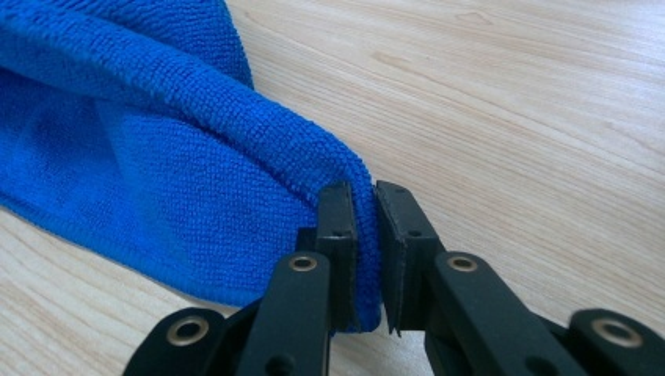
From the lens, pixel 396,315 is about 8 cm away.
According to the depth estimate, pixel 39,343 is 12 cm from the camera.
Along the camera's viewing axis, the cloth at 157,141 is 10 cm out.
